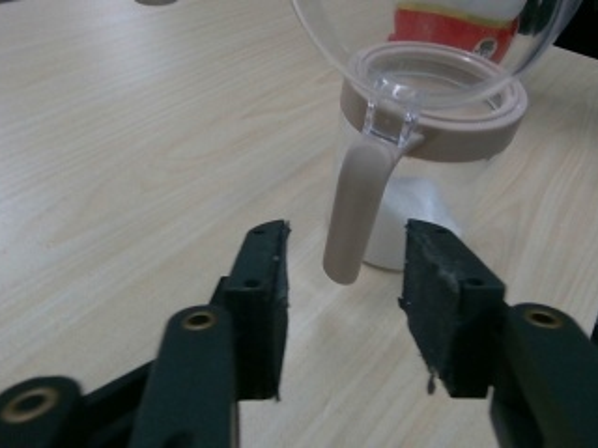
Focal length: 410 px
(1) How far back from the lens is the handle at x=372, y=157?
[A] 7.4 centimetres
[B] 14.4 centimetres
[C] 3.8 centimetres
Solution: B
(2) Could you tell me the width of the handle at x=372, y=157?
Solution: 1.6 centimetres
